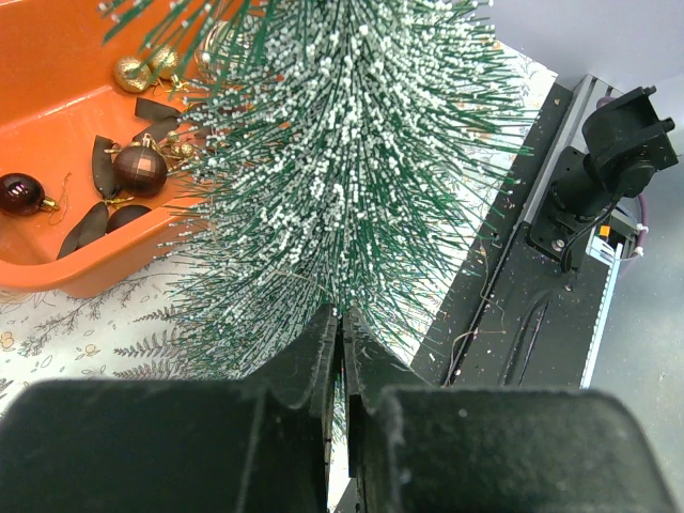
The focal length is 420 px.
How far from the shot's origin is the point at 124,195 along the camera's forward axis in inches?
15.96

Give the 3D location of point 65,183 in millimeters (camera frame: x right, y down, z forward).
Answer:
(-273, -76, 406)

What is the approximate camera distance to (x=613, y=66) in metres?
0.680

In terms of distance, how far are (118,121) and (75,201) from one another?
0.359ft

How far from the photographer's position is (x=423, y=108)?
4.77 inches

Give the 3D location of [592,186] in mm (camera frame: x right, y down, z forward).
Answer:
(292, -87, 484)

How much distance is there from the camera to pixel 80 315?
357mm

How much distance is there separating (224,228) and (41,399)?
113mm

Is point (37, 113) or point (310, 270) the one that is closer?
point (310, 270)

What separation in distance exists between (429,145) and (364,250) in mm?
40

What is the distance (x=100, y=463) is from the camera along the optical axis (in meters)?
0.030

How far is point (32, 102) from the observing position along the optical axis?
42.4 centimetres

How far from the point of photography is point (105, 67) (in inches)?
17.90

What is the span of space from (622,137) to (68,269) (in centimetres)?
50.4

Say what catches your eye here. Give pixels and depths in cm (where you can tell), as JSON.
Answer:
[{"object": "outer needles", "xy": [342, 280]}, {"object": "tray", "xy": [64, 118], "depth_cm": 44.0}]

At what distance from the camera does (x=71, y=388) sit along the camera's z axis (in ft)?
0.114

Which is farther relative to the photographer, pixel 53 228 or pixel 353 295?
pixel 53 228
